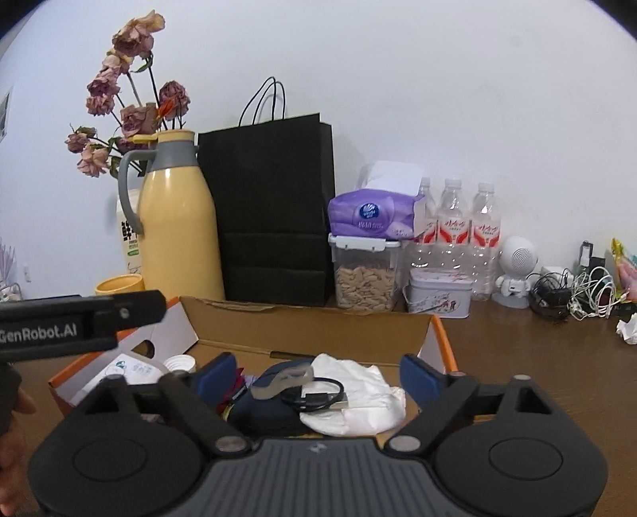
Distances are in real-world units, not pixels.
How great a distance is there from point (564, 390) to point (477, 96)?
523 mm

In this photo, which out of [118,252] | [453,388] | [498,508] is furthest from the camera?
[118,252]

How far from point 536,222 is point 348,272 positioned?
410mm

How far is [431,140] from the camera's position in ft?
1.574

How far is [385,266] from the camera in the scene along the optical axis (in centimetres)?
44.5

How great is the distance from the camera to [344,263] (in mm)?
472

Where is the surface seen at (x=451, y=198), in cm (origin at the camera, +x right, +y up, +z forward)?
(24.5, 16.4, 49.3)

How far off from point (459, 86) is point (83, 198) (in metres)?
1.106

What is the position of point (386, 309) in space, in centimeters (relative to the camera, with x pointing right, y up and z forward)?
(10.8, -3.7, 46.9)

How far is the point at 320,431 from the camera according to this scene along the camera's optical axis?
15.4 centimetres

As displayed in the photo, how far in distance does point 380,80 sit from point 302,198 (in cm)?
29.2

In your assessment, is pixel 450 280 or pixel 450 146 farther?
pixel 450 146

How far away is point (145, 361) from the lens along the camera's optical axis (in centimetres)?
21.7

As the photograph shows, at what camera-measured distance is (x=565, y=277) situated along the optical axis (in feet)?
1.415

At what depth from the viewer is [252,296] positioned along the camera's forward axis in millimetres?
543

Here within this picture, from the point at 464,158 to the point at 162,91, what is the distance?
56.5 centimetres

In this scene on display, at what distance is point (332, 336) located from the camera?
33.8cm

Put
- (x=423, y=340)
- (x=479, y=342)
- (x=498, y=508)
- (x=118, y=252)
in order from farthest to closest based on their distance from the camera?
1. (x=118, y=252)
2. (x=479, y=342)
3. (x=423, y=340)
4. (x=498, y=508)

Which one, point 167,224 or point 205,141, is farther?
point 205,141

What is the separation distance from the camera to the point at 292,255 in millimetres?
502

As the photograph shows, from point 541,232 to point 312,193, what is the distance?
1.550 ft

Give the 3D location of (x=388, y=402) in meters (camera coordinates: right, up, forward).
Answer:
(0.045, -0.076, 0.181)

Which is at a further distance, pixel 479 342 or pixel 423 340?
pixel 479 342
